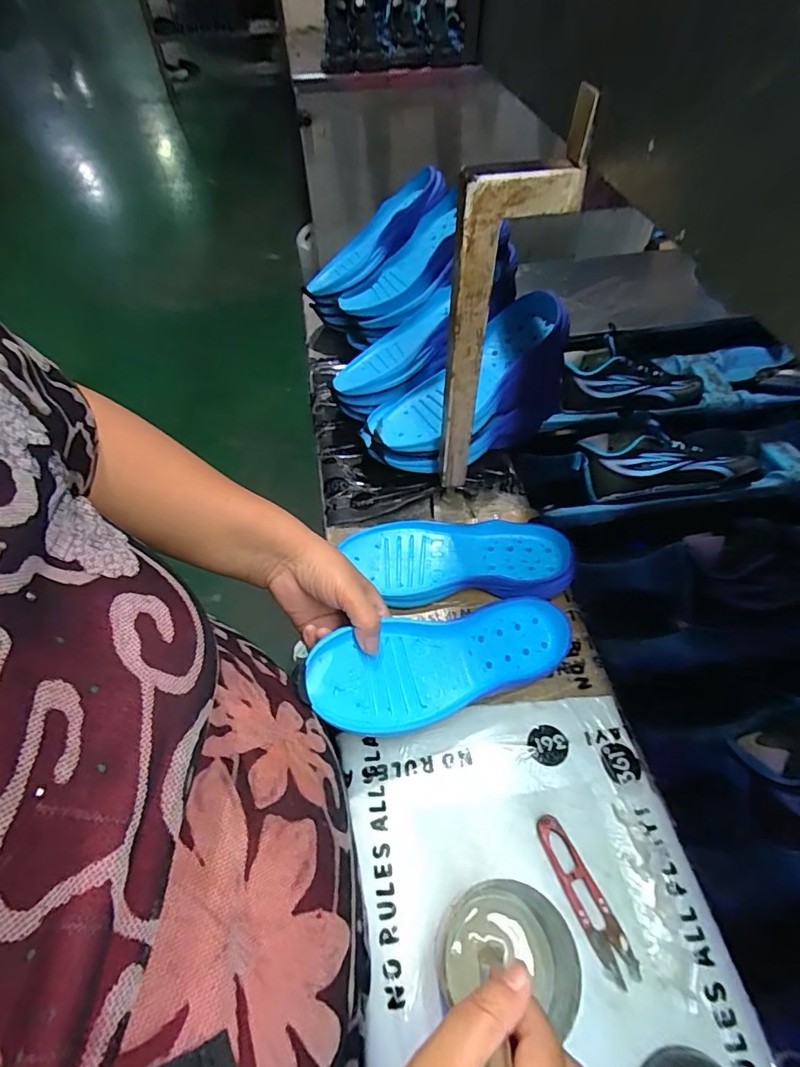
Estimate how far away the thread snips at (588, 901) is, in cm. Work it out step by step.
Edges: (537, 819), (627, 988)
True size ~ 13.5 cm
Apparent size = sqrt((627 - 537)**2 + (988 - 819)**2) = 191 px
Focal length ~ 500 px
Distance from the camera = focal length * true size / apparent size = 500 * 13.5 / 191 = 35.3 cm
